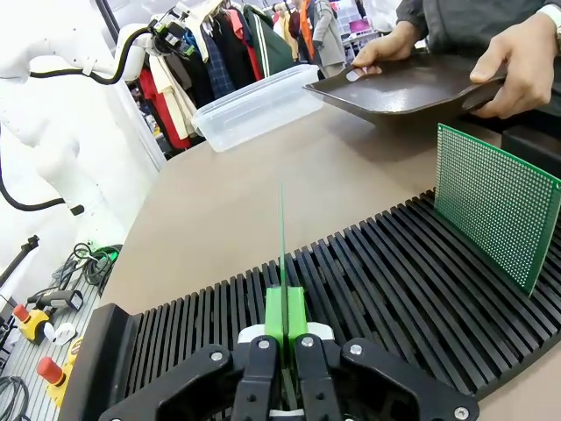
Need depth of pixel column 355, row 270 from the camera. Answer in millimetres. Looks like 231 mm.
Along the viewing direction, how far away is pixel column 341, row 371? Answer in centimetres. Approximately 10.9 cm.
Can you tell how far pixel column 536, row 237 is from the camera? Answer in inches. Its depth is about 5.4 in.
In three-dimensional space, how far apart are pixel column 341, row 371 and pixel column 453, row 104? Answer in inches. Roughly 12.5 in.
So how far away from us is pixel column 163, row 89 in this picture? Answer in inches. The depth is 67.3 in.
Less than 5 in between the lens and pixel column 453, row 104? No.
